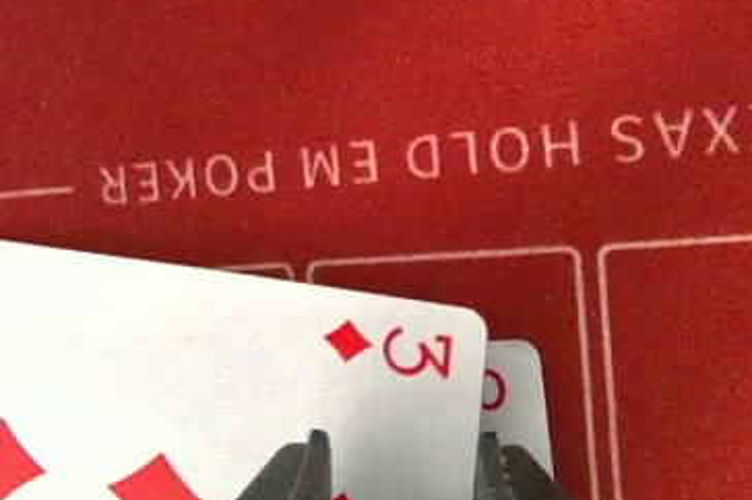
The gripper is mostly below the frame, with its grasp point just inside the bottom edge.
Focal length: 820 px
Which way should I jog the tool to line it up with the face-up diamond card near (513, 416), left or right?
Right

